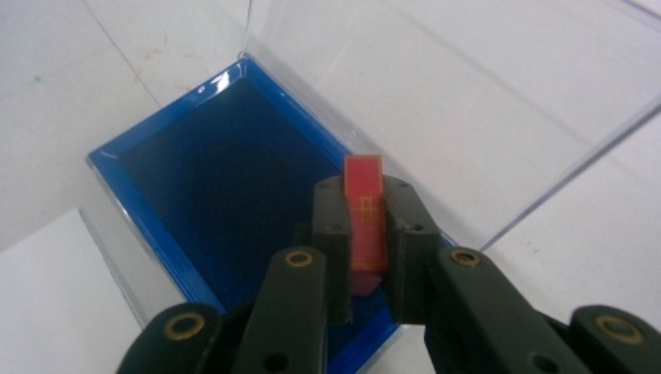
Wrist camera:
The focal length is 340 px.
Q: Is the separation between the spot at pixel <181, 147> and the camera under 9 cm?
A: no
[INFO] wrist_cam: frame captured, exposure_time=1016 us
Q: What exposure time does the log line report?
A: 1016 us
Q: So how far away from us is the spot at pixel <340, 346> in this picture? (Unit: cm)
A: 11.0
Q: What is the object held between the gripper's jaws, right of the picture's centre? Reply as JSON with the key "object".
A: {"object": "small red block"}
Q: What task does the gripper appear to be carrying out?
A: Moving a small item into or out of a box
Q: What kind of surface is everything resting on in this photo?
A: A white, marked surface
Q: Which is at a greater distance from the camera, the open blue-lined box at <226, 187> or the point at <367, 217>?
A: open blue-lined box
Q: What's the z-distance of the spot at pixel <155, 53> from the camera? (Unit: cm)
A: 18.6
